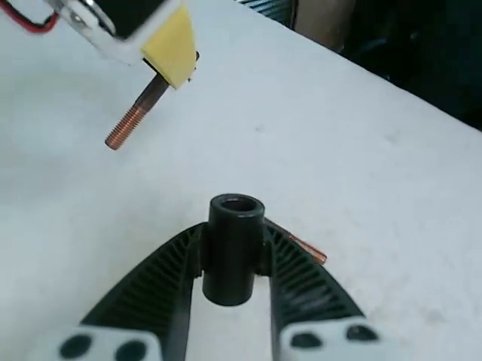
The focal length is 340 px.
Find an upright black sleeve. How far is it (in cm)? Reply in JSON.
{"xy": [235, 256], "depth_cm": 12.0}
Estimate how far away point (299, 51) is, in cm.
46.9
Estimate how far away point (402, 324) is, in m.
0.23
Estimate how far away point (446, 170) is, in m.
0.34
